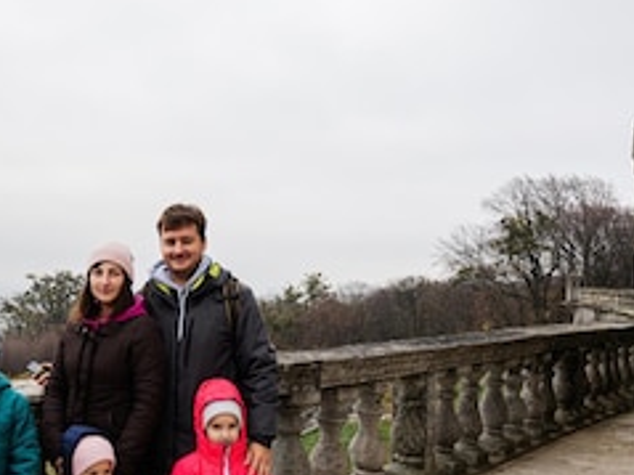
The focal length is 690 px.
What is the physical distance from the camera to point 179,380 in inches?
100

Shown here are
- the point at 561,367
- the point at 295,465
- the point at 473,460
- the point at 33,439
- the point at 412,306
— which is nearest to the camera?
the point at 33,439

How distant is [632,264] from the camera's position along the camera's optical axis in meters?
48.9

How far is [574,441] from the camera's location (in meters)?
6.99

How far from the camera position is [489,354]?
563 centimetres

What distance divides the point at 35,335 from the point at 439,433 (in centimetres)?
2373

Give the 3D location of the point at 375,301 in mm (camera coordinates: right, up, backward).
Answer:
(2925, -3990, -44426)

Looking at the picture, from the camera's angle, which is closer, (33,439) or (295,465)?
(33,439)

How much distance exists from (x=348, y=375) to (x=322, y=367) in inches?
10.8

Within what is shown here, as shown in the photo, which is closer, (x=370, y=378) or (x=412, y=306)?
(x=370, y=378)

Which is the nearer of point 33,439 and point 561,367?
point 33,439

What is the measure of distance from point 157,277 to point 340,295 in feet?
139

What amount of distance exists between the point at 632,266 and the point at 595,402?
43412 millimetres

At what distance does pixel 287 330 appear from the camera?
31.3 m

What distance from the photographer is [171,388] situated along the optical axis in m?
2.56

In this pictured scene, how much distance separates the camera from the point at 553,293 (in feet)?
146

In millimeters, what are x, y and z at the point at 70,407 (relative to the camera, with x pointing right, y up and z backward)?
(-902, -624, -2342)

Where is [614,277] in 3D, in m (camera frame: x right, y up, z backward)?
(16.91, -2.57, -48.13)

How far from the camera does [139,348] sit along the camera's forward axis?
2.38 m

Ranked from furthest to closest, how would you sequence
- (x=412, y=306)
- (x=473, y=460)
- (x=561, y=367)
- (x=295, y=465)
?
1. (x=412, y=306)
2. (x=561, y=367)
3. (x=473, y=460)
4. (x=295, y=465)

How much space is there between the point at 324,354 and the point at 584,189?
5463 cm

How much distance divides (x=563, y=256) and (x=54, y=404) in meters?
47.6

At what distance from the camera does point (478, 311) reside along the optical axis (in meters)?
43.5
